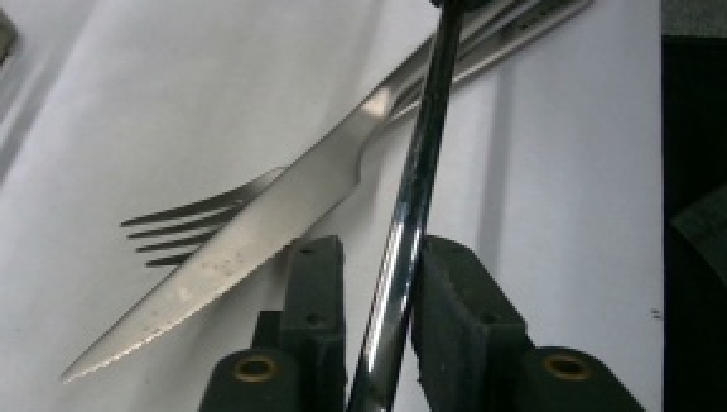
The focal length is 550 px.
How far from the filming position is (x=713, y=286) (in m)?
0.216

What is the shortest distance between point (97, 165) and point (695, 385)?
0.229 metres

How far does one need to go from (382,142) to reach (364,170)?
1.2 cm

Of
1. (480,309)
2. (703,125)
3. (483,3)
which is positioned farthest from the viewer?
(703,125)

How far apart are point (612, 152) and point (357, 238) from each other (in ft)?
0.291

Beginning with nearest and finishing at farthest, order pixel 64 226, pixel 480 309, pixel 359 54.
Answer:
1. pixel 480 309
2. pixel 64 226
3. pixel 359 54

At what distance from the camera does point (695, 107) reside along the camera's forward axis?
25.0 cm

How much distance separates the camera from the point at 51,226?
0.181 metres

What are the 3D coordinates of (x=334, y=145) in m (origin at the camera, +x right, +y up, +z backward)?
(-0.009, 0.019, -0.172)

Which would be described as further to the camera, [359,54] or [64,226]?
[359,54]

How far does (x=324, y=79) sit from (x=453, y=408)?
150 millimetres

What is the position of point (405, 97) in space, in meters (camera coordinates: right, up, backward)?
(0.014, 0.036, -0.186)

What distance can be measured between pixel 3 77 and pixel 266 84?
4.21 inches

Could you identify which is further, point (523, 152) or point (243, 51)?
point (243, 51)

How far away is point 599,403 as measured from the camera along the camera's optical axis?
6.4 cm

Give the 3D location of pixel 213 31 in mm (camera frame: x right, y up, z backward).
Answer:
(-60, 69, -218)

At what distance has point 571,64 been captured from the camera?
203mm

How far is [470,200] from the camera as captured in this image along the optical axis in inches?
7.06

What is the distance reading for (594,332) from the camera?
0.519 feet

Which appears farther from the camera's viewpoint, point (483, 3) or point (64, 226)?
point (64, 226)

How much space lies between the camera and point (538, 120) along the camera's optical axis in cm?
19.3

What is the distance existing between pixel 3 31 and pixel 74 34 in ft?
0.083

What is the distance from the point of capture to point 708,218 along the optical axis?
0.220m
